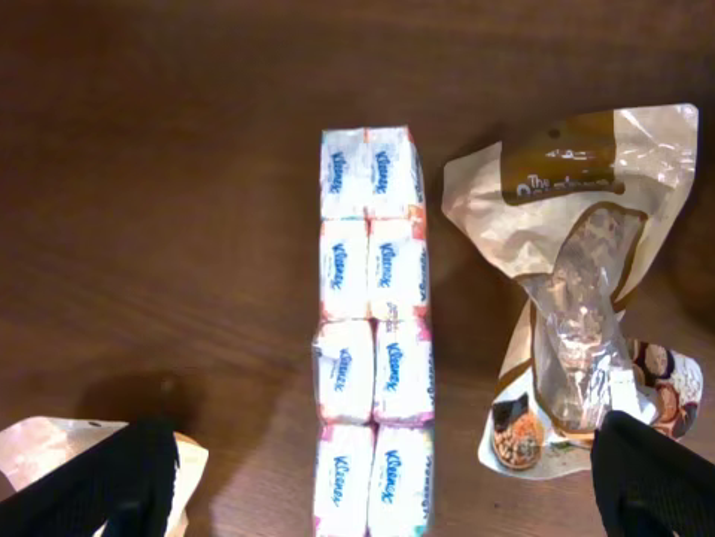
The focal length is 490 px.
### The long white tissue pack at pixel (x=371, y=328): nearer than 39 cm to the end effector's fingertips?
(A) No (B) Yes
B

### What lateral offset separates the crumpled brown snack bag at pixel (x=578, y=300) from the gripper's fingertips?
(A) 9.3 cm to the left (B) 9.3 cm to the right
B

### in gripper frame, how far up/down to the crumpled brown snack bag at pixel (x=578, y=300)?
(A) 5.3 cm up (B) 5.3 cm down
B

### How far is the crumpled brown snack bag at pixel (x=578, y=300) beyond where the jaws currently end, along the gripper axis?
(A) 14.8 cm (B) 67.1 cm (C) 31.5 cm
A

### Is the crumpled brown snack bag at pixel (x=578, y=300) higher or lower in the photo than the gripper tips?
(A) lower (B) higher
B

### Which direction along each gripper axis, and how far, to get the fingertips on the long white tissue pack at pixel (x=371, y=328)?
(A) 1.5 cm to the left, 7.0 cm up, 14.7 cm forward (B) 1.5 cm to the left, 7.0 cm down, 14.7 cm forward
B

